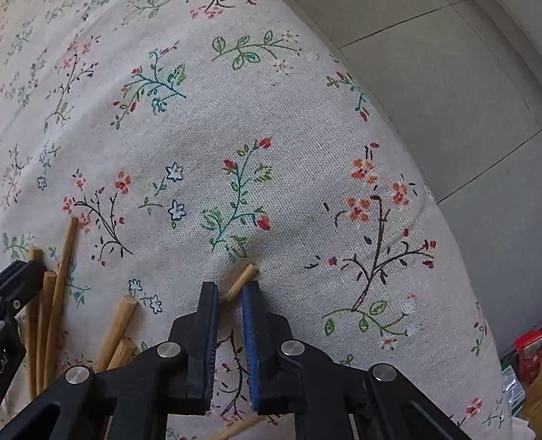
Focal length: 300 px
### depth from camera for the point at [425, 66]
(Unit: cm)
41.5 cm

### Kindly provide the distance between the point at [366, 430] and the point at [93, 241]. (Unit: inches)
6.0 in

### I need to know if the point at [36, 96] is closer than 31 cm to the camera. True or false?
True

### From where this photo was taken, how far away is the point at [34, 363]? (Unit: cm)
14.4 cm

